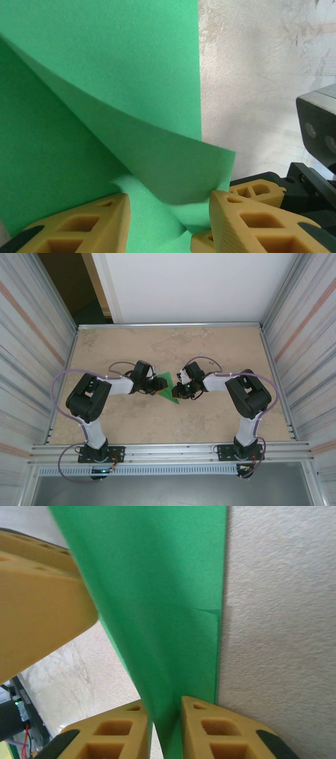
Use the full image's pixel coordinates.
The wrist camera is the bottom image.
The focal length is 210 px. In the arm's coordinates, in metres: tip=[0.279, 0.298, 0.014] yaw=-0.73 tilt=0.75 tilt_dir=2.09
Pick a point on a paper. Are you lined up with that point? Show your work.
Paper: pixel (158, 600)
Where the gripper would land, going straight down: (168, 706)
Gap right in the image ≈ -0.001 m
Gap up in the image ≈ 0.047 m
Image right, in the arm's axes = (cos(yaw), sin(yaw)) = (cos(-0.73), sin(-0.73)) = (0.745, -0.667)
Image up, in the arm's axes = (-sin(yaw), cos(yaw)) = (0.667, 0.745)
Move = gap right · image right + gap up · image up = -0.001 · (0.745, -0.667) + 0.047 · (0.667, 0.745) = (0.031, 0.036) m
Target = tip + move = (0.279, 0.298) + (0.031, 0.036) = (0.310, 0.334) m
Distance to move = √(0.031² + 0.036²) = 0.048 m
Lined up (within 0.02 m)? 0.048 ≥ 0.02, so no
